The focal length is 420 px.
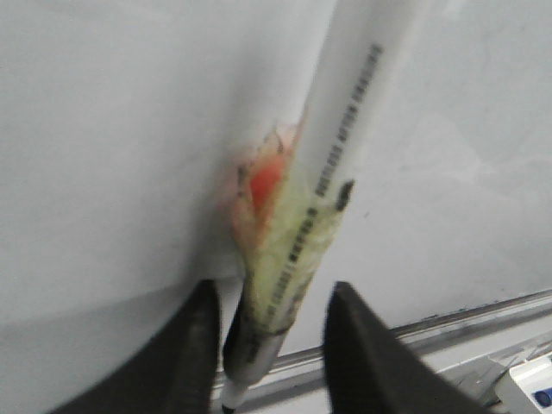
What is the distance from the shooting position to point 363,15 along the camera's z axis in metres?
0.074

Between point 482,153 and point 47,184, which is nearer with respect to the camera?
point 47,184

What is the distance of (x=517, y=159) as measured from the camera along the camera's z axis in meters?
0.167

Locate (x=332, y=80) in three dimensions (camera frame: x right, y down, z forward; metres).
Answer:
(0.010, -0.020, 0.080)

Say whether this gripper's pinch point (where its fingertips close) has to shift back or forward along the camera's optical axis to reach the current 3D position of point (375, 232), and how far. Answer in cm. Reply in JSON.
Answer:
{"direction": "forward", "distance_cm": 3.5}

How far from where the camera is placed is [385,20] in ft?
0.243

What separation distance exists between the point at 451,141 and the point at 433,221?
0.123 feet

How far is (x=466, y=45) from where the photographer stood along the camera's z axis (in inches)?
4.62

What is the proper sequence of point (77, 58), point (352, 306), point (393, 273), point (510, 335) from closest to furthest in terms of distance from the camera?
point (77, 58)
point (352, 306)
point (393, 273)
point (510, 335)

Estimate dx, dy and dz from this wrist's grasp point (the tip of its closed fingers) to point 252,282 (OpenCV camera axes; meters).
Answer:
(-0.006, -0.010, -0.012)

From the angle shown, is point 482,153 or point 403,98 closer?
point 403,98

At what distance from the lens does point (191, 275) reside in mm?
119

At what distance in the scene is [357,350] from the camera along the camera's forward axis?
0.270 ft

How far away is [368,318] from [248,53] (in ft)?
0.201

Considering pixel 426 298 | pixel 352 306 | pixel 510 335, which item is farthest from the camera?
pixel 510 335

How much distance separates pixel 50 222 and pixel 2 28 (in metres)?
0.040

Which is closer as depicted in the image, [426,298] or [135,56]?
[135,56]

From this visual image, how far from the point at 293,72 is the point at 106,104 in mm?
40

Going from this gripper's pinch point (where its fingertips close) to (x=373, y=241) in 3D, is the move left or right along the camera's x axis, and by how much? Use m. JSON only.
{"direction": "right", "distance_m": 0.036}

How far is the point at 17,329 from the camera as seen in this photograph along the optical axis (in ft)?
0.338

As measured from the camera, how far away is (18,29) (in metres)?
0.068

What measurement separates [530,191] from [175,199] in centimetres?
16.3

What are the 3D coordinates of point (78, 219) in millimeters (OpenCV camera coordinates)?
(-43, 6, 93)

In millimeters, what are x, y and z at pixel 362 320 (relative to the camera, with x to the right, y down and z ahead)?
(18, 27, 90)

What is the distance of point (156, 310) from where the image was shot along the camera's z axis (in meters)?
0.121

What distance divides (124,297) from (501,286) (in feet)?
0.718

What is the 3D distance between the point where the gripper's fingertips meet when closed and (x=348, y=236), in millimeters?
41
